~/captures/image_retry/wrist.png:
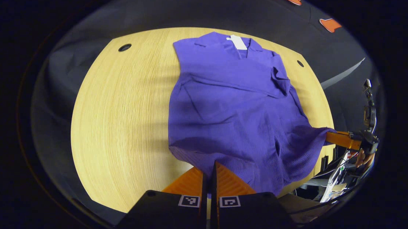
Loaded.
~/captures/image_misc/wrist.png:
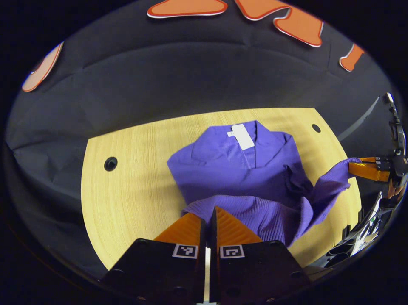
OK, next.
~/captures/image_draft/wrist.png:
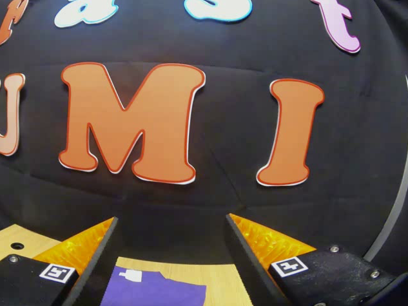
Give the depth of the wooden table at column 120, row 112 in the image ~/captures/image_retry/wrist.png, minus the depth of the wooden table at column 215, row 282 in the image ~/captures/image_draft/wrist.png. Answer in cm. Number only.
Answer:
-29.8
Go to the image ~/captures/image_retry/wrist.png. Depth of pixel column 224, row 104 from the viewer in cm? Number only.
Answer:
27.6
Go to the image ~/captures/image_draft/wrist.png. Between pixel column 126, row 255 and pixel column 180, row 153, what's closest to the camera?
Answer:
pixel column 180, row 153
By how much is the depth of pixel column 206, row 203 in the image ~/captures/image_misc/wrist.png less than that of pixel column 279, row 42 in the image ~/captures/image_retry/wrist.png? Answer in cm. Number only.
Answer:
30.2
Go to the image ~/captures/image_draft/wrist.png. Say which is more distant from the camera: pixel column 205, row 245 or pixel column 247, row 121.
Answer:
pixel column 205, row 245
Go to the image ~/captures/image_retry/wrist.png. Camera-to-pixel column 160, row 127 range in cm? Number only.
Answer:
24.7
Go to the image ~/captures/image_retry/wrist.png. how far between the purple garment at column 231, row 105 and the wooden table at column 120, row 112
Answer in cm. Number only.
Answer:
27.8
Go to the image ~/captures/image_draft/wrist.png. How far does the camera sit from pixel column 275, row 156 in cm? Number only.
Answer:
48.2
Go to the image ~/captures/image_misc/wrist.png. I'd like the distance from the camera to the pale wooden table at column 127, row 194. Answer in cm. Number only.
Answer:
33.1
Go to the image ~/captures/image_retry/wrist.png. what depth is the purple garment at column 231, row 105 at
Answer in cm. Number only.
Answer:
27.8
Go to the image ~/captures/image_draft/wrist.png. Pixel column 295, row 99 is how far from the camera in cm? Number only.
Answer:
45.0
